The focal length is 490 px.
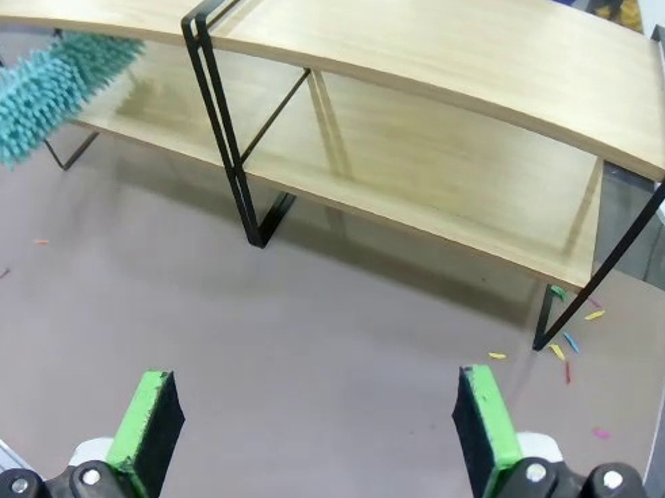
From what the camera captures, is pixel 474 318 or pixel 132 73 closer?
pixel 474 318

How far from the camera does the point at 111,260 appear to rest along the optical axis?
2.223 feet

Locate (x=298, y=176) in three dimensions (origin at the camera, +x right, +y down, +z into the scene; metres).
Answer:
(-0.037, -0.080, 0.537)

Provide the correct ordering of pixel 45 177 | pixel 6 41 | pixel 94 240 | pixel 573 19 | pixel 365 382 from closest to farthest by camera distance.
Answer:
1. pixel 573 19
2. pixel 365 382
3. pixel 94 240
4. pixel 45 177
5. pixel 6 41

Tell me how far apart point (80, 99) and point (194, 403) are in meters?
0.411

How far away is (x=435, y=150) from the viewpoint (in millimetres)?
552

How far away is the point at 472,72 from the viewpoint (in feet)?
1.163

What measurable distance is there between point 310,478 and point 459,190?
36.4cm

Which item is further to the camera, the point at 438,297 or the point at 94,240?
the point at 94,240

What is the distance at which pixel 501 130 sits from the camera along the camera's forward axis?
568mm

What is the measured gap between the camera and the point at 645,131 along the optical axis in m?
0.323

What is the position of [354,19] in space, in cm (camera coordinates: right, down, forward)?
(2.0, -19.9, 39.5)

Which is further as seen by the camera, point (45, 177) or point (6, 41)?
point (6, 41)

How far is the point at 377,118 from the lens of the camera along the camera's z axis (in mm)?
584

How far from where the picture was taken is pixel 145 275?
66.3 cm

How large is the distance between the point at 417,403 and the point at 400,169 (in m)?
0.274

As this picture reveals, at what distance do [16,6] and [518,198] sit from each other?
659 mm

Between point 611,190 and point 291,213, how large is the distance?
4.061 ft

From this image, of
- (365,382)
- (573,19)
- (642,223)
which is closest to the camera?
(642,223)

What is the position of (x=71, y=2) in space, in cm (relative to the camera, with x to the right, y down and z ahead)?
(-30.0, -28.8, 46.2)

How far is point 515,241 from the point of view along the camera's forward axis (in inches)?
19.09

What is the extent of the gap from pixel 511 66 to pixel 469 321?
1.147 feet

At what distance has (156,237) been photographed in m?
0.696
